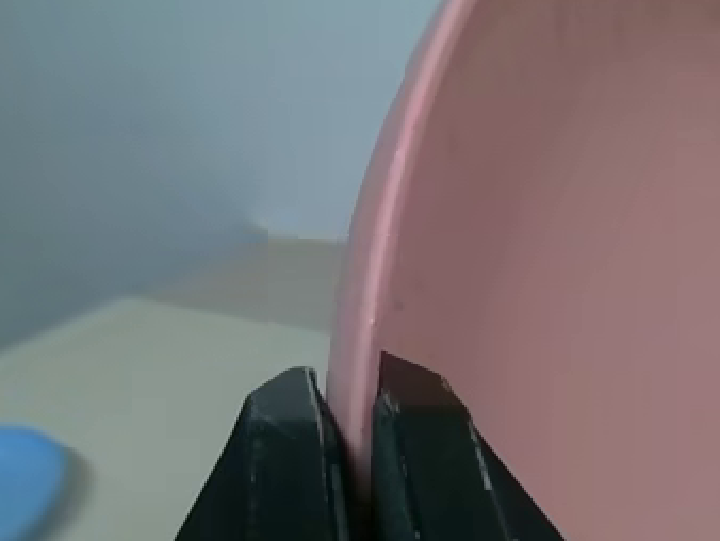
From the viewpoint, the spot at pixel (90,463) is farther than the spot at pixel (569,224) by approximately 433 mm.
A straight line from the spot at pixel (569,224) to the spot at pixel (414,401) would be 66 mm long.
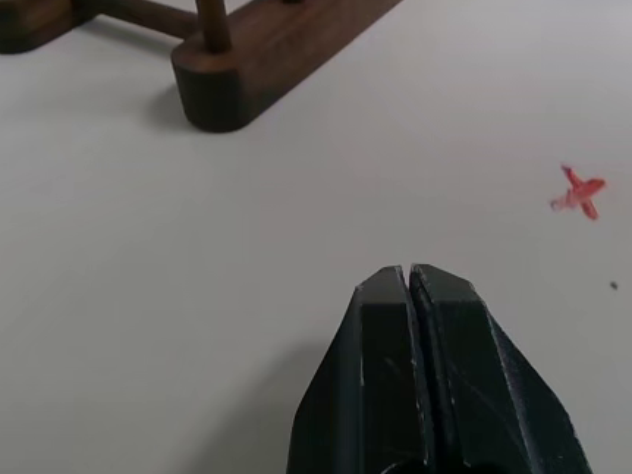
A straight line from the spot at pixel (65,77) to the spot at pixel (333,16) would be 94 mm long.
